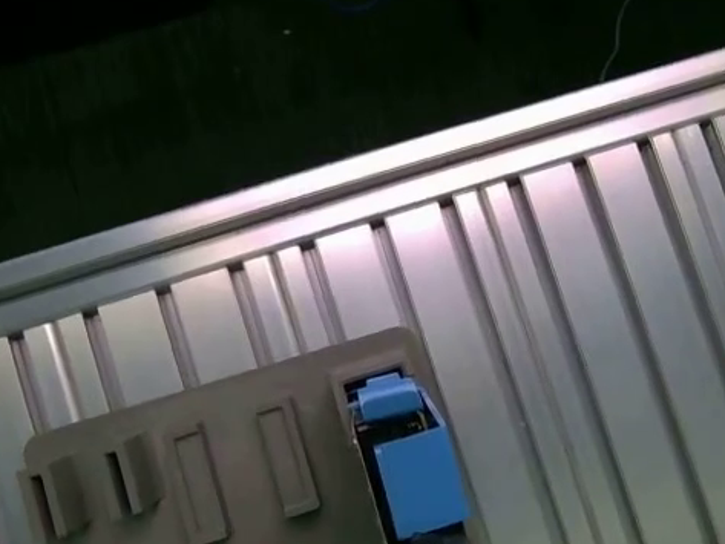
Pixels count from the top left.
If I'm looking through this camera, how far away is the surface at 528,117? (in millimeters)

Maybe 339 millimeters.

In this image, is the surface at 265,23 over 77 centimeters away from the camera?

Yes

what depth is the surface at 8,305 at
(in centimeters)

The surface at 8,305 sits about 32.6 centimeters away.

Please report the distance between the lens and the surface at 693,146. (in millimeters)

Looks like 337 millimeters.

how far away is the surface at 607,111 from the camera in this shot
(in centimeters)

Roughly 34.2 centimeters.

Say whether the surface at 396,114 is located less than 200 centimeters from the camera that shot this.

Yes

